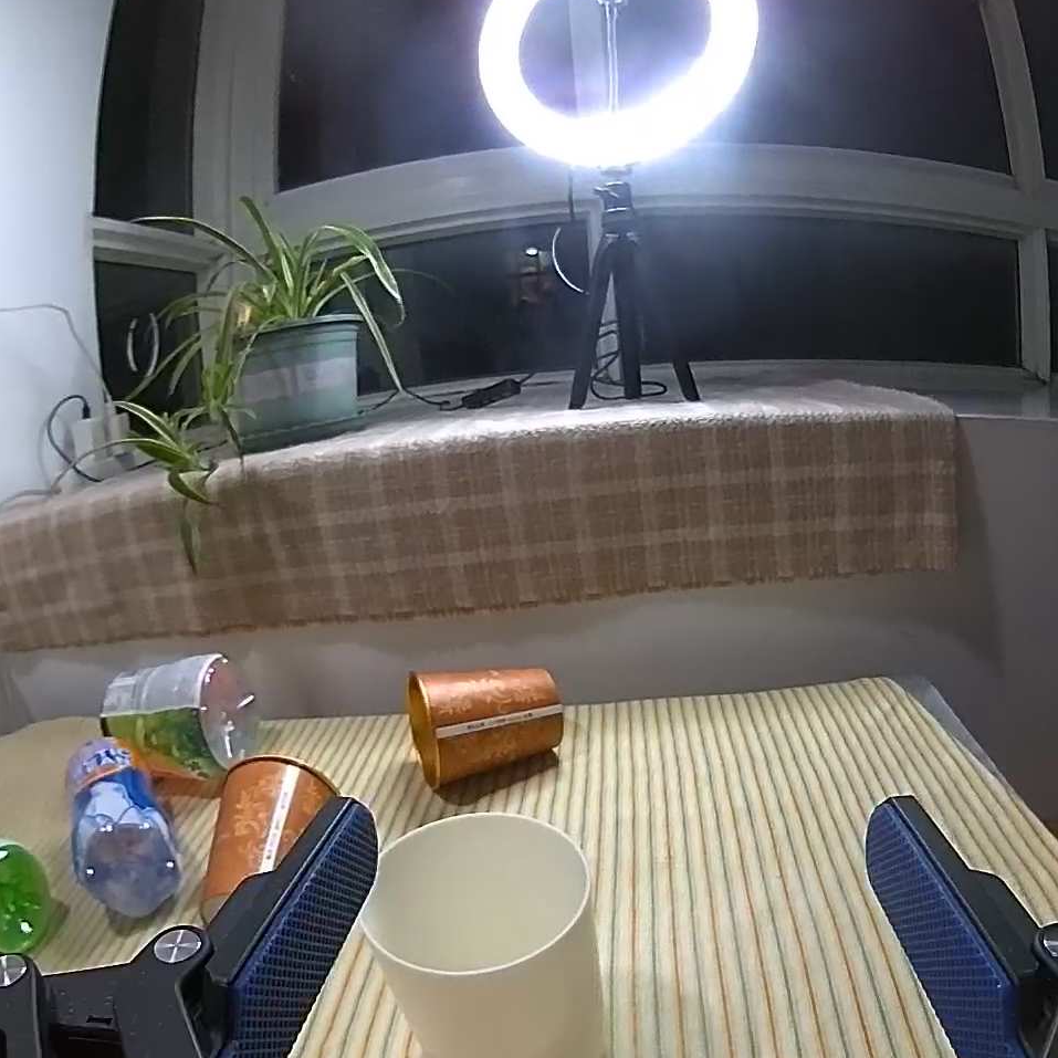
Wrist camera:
If the camera focused exactly on the orange cup near (471, 722), would the white cup near (478, 912) be blurred because it lies in front of the focus or behind the focus?
A. in front of the focus B. behind the focus
=> A.
With equal real widths, which would appear narrower in the image: the white cup near (478, 912) or the orange cup near (471, 722)?
A. the white cup B. the orange cup
=> B.
